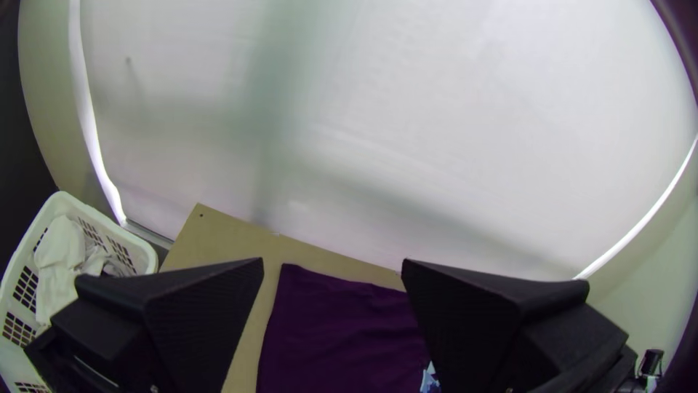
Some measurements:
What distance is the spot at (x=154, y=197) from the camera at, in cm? 58.6
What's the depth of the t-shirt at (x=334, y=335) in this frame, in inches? 15.5
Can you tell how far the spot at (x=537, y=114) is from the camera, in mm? 307
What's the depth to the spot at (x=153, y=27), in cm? 26.1
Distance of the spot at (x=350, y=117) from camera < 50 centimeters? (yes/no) Yes.
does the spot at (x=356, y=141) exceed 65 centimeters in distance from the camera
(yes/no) No.
